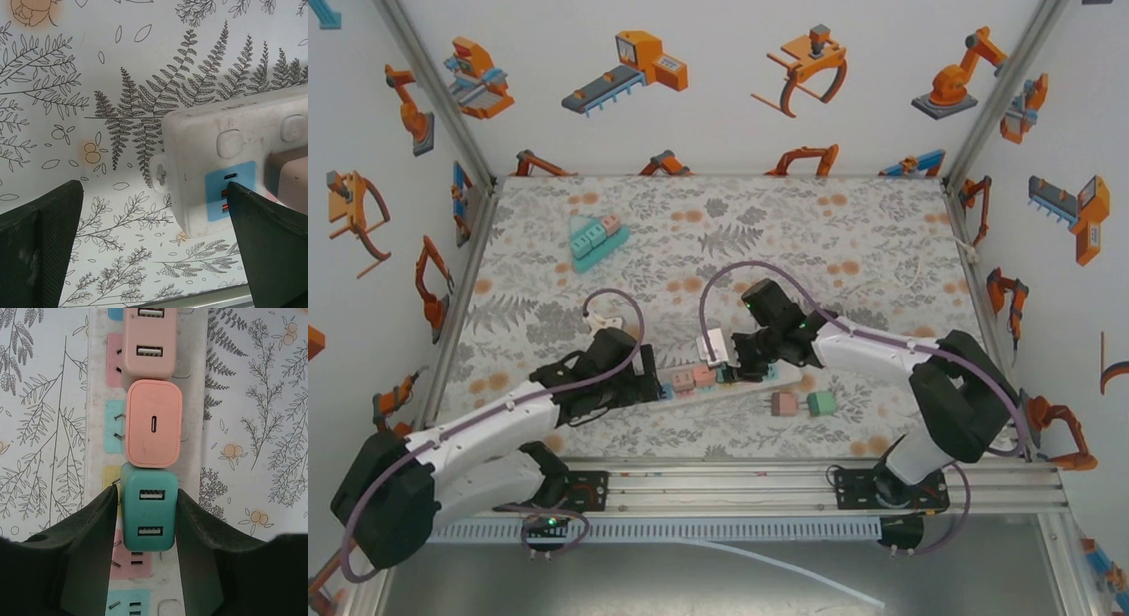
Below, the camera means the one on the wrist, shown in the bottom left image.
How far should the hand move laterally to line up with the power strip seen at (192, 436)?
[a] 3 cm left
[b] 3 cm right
[b] 3 cm right
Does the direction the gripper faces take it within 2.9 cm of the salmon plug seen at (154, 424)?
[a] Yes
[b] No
[b] No
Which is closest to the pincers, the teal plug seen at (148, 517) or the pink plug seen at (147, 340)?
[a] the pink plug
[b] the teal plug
[b] the teal plug
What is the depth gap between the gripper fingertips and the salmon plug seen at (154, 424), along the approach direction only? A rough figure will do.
1 cm
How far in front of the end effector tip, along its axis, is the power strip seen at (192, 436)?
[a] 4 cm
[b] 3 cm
[a] 4 cm
